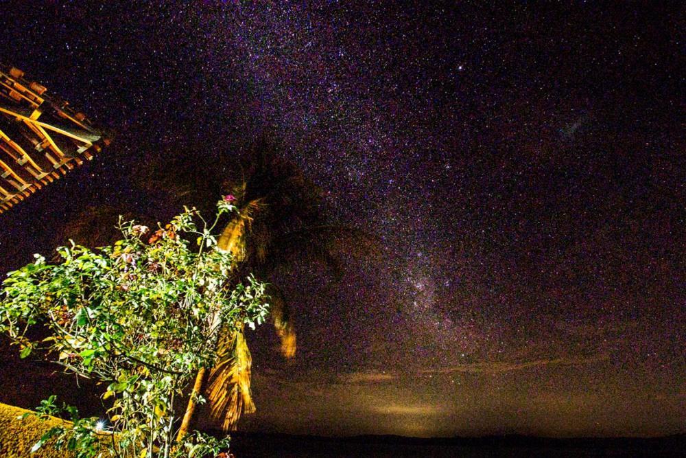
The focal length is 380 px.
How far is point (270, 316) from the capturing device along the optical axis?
321 inches

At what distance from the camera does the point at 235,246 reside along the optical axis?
716cm

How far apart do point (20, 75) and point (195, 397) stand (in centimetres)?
277

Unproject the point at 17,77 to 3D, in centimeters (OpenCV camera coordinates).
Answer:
(-219, -102, 258)

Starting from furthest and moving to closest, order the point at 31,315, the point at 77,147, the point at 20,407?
the point at 20,407 > the point at 77,147 > the point at 31,315

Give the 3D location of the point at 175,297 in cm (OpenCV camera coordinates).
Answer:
(-115, 47, 263)

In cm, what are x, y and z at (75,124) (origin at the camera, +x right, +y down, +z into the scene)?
(-208, -81, 299)

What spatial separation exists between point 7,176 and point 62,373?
1.90 m

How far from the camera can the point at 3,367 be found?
1348 centimetres

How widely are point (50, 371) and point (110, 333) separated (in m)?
1.22

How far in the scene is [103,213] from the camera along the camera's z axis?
7082 mm

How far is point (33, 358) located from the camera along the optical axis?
2873 mm

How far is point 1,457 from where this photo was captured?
403 cm

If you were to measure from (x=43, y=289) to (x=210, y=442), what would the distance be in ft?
6.65

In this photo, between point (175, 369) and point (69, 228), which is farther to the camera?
point (69, 228)

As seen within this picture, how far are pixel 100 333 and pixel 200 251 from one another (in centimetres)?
120

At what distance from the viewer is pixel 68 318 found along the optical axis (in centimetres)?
257

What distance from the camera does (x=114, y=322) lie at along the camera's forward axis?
7.43ft

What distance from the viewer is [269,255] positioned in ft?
28.7

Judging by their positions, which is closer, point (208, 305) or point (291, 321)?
point (208, 305)

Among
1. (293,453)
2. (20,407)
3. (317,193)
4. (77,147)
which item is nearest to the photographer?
(77,147)

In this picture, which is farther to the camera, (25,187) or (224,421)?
(224,421)

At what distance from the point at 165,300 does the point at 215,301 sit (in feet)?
1.72
